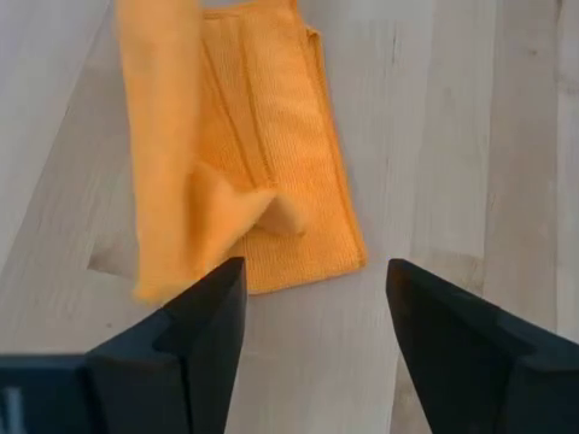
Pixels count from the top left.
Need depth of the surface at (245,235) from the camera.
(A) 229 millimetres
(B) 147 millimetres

A

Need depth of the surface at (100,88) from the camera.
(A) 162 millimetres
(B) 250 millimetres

B

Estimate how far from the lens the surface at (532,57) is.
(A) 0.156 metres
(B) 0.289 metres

B

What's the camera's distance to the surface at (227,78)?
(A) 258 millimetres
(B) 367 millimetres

A

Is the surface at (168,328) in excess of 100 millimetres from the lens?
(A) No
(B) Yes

A

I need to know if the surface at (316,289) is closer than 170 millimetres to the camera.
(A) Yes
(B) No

B

